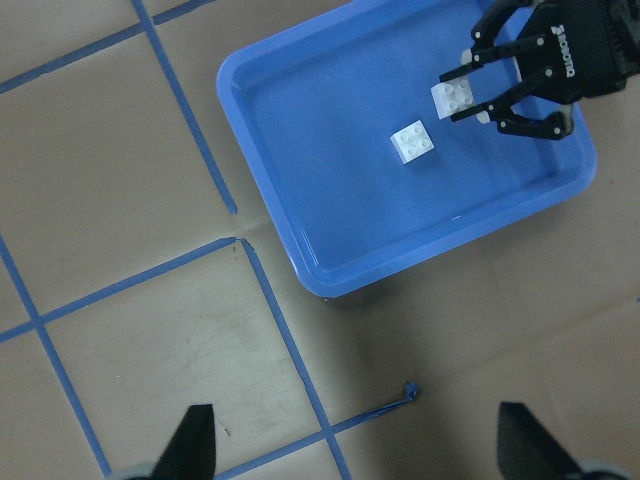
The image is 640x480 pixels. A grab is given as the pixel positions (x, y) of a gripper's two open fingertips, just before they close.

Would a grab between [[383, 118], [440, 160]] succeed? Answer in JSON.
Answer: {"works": true}

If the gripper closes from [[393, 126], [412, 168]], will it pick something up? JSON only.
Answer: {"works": true}

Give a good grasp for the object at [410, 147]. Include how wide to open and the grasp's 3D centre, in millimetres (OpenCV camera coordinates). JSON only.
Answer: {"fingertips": [[387, 156], [432, 130]], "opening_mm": 55, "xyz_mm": [93, -105, 494]}

